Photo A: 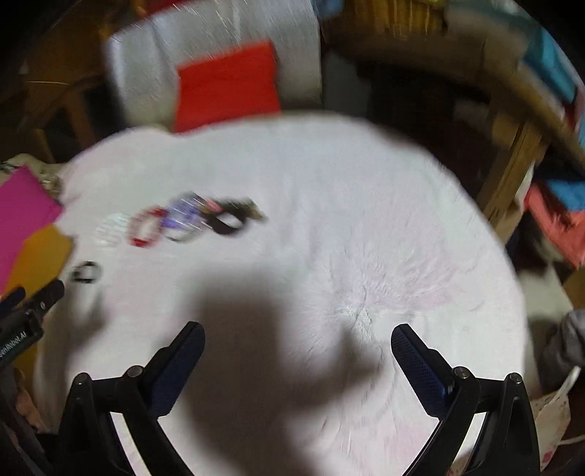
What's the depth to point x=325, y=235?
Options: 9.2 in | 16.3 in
9.2 in
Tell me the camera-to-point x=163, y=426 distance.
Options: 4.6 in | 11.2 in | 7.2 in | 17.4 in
4.6 in
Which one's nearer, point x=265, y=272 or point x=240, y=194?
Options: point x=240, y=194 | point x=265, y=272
point x=265, y=272
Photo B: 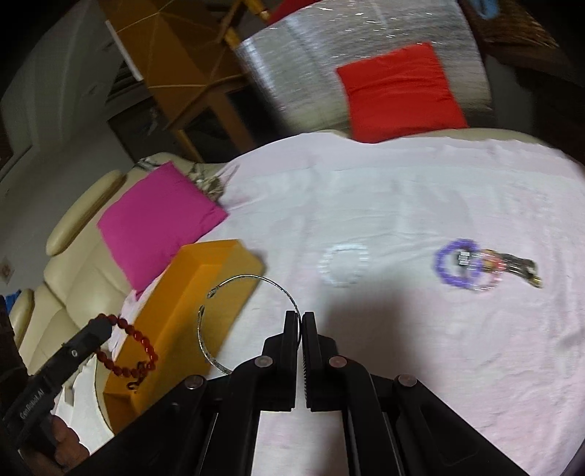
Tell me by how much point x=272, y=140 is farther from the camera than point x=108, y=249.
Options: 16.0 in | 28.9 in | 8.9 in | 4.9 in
16.0 in
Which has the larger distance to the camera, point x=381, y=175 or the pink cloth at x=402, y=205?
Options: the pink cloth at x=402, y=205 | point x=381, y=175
point x=381, y=175
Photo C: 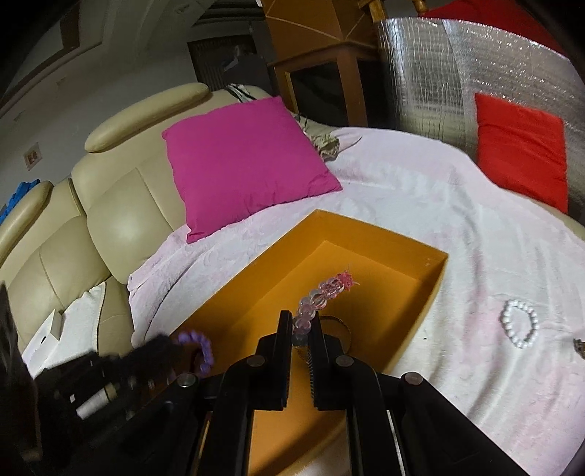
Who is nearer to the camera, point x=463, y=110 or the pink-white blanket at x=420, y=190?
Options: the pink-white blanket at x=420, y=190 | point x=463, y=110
the pink-white blanket at x=420, y=190
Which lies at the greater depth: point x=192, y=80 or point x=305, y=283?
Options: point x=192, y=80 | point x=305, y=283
point x=192, y=80
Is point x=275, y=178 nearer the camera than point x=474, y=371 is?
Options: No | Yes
No
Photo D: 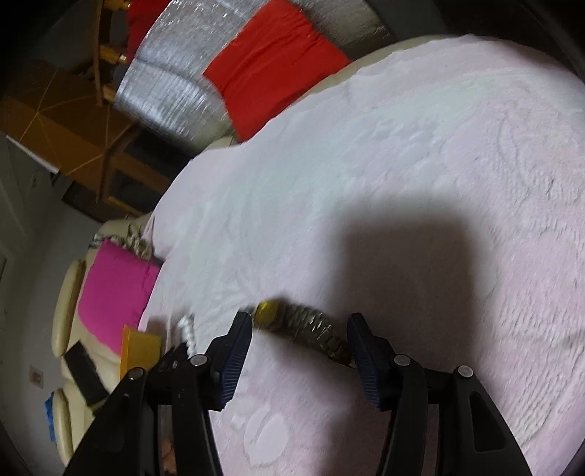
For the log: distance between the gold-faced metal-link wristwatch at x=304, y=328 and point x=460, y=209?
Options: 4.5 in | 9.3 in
4.5 in
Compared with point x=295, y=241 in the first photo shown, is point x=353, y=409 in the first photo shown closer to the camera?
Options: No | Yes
Yes
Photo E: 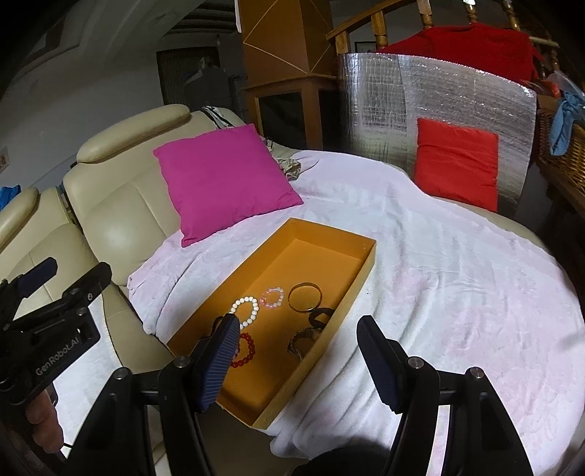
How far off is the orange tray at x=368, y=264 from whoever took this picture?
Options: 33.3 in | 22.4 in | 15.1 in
15.1 in
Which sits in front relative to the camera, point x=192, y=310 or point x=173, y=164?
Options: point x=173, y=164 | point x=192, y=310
point x=192, y=310
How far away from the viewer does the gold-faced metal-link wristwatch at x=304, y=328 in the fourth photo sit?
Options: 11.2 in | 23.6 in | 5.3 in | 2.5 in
5.3 in
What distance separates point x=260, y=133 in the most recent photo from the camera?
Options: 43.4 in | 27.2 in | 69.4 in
43.4 in
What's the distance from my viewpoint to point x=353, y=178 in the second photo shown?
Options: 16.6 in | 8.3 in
16.6 in
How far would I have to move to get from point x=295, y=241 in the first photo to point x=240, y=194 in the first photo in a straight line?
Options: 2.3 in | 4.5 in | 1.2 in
4.5 in
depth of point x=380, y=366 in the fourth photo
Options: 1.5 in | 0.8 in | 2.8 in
2.8 in
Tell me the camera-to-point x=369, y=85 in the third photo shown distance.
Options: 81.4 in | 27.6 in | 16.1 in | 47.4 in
27.6 in
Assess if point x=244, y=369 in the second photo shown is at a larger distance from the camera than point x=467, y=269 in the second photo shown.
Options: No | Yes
No
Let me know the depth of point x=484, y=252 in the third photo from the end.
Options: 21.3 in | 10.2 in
10.2 in
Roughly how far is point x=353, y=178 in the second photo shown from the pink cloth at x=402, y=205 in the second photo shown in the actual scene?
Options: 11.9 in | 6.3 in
6.3 in
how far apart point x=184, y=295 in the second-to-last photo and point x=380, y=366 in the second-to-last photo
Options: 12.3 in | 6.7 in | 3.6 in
12.3 in
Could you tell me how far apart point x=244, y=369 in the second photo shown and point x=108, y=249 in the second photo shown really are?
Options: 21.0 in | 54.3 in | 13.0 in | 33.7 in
33.7 in
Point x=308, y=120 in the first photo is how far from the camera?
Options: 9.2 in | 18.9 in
18.9 in
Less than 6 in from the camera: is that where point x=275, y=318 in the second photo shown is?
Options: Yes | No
No
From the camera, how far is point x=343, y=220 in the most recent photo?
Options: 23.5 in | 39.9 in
23.5 in
